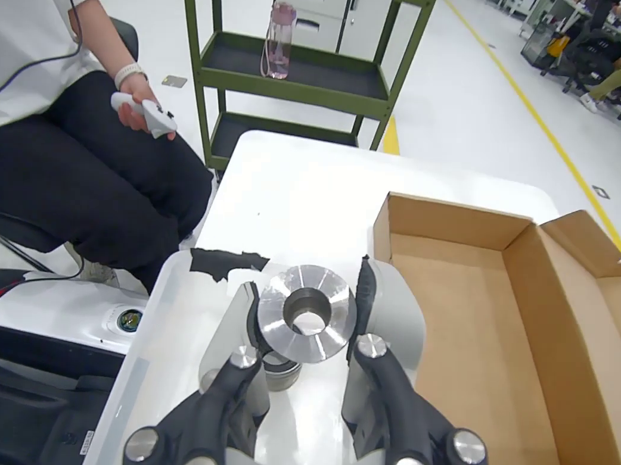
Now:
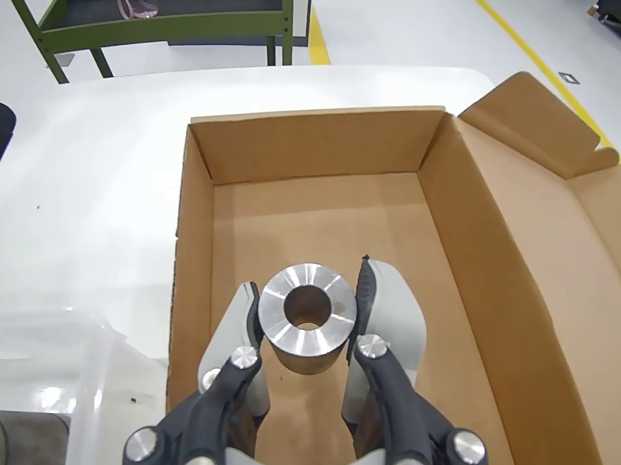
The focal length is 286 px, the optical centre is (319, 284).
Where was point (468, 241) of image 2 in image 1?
[537, 301]
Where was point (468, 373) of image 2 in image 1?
[529, 382]
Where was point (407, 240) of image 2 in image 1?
[494, 294]
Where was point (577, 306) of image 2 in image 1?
[600, 350]
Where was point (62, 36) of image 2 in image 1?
[213, 75]
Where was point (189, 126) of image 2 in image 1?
[387, 196]
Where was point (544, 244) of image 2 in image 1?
[584, 312]
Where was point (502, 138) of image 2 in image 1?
[561, 244]
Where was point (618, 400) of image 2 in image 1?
[620, 405]
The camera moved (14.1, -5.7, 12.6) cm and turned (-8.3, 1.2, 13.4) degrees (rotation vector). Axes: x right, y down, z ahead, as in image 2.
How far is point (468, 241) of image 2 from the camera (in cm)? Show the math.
Match in image 1: (537, 301)
Lens distortion: too large to triangulate
Estimated depth ≈ 21.4 cm
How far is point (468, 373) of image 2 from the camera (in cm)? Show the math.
Match in image 1: (529, 382)
Lens distortion: too large to triangulate
Estimated depth ≈ 20.4 cm
